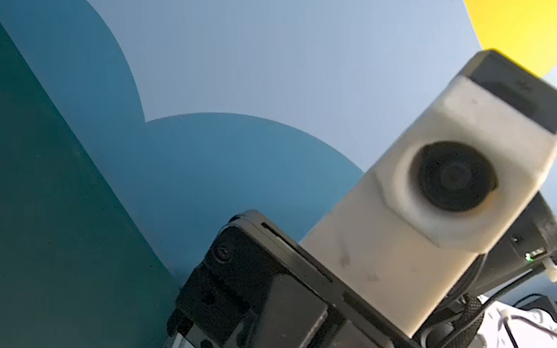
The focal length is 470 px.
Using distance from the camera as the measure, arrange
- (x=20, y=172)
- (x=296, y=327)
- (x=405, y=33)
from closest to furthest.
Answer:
1. (x=296, y=327)
2. (x=20, y=172)
3. (x=405, y=33)

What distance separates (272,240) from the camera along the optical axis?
0.583 ft

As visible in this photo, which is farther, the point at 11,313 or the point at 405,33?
the point at 405,33

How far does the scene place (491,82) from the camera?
0.14m

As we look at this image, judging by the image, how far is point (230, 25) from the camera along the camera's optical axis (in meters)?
0.64

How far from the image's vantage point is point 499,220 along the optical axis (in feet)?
0.43

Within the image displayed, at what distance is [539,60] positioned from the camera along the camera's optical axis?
0.66 meters

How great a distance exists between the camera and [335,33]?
0.65m

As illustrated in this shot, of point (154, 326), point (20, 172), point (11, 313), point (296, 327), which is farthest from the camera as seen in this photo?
point (154, 326)

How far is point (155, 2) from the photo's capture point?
630mm

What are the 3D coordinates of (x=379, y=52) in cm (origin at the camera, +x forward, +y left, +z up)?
(65.3, -12.0, 13.6)

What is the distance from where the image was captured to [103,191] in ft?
2.06

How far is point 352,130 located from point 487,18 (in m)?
0.19

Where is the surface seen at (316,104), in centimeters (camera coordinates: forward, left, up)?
(67.3, -4.4, 8.0)

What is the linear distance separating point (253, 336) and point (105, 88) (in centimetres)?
58.6

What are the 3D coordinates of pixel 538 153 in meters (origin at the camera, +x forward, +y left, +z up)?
(0.130, -0.062, 0.003)

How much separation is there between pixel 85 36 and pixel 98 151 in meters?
0.15

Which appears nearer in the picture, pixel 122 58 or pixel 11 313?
pixel 11 313

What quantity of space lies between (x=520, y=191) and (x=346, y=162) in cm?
57.1

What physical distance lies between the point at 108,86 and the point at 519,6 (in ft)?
1.70

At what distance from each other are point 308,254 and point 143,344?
44.7 centimetres

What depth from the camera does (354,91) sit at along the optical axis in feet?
2.19

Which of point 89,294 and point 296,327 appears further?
point 89,294
